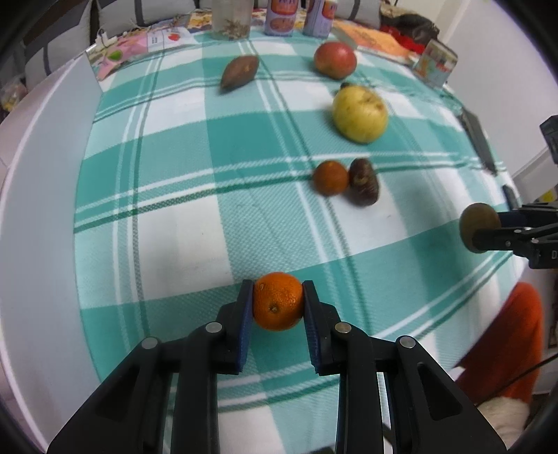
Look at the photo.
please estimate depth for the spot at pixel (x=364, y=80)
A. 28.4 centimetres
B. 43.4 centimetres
A
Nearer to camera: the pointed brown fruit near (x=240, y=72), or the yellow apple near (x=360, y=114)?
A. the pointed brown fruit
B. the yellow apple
B
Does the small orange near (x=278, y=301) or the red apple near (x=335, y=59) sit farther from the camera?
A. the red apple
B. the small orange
A
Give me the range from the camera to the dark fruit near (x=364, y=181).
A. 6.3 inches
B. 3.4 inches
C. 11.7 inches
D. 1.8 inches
A
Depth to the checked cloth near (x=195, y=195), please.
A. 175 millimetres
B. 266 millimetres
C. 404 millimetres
A
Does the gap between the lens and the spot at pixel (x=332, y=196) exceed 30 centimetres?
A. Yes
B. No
B
